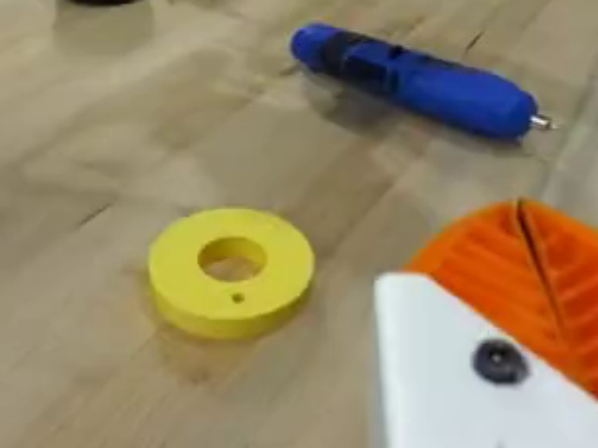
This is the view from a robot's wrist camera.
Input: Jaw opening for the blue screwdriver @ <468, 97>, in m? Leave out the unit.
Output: 0.044
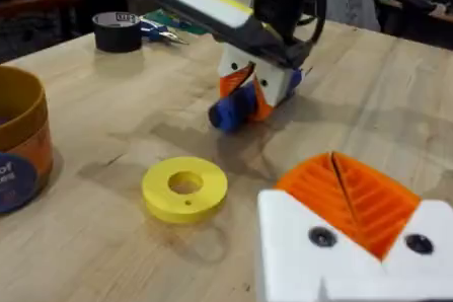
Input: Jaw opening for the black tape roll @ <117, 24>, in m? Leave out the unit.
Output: 0.080
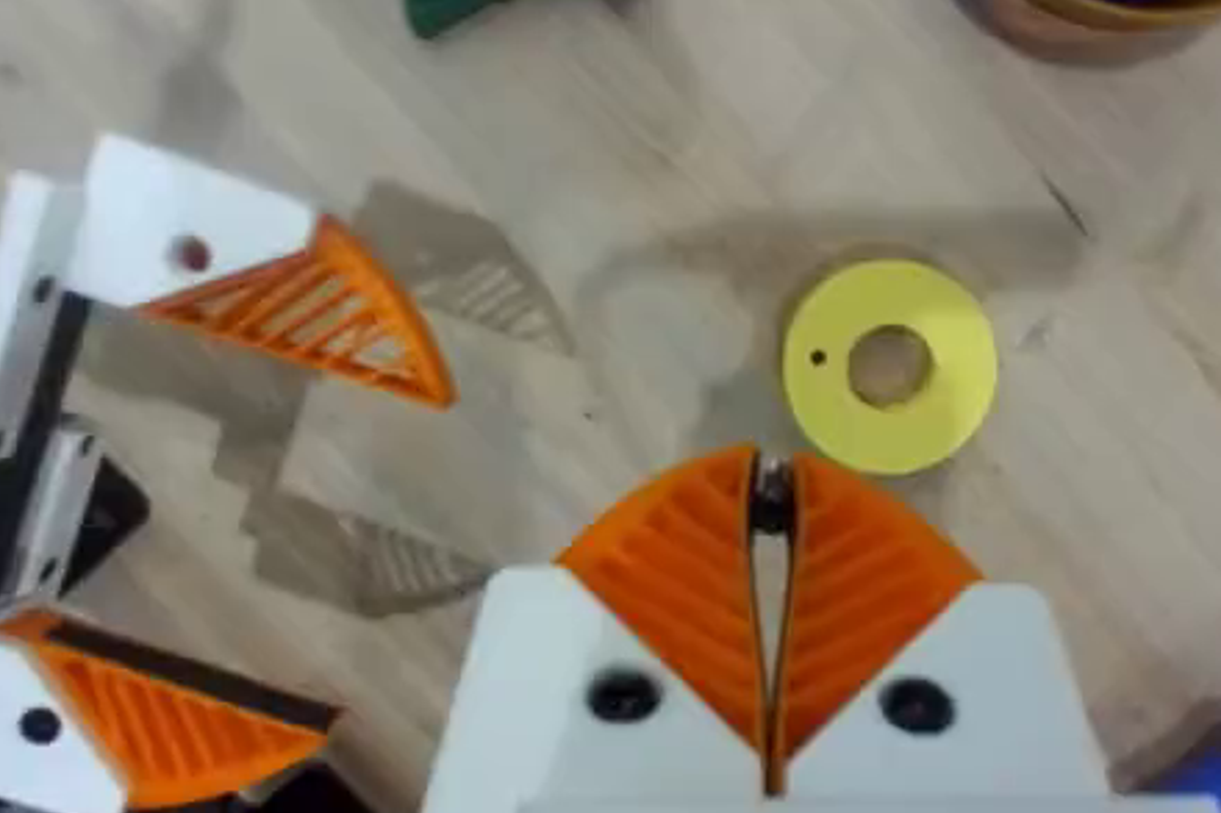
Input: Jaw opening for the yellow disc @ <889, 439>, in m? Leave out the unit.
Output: 0.087
